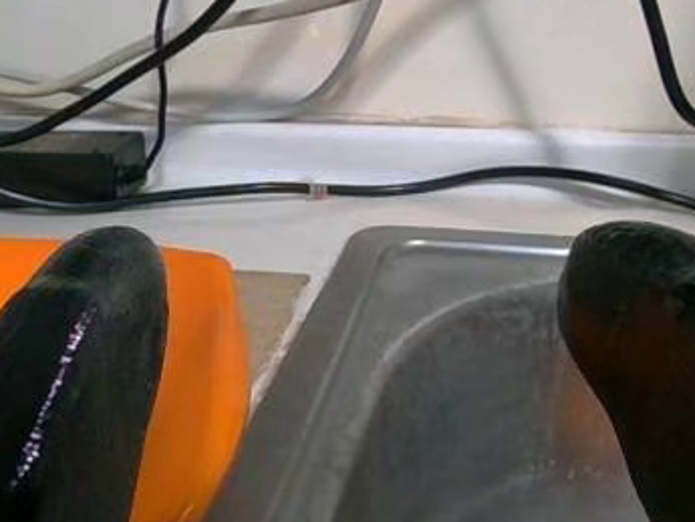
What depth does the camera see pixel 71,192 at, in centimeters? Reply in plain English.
The distance from the camera to pixel 71,192 is 43.5 cm.

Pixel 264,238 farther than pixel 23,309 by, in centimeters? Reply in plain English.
Compared with pixel 23,309, pixel 264,238 is farther from the lens by 32.4 cm.

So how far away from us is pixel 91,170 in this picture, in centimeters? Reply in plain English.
The range from the camera to pixel 91,170 is 43.1 cm.

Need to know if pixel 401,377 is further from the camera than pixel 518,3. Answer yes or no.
No.

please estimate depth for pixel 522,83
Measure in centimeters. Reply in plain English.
The camera sees pixel 522,83 at a depth of 43.7 cm.

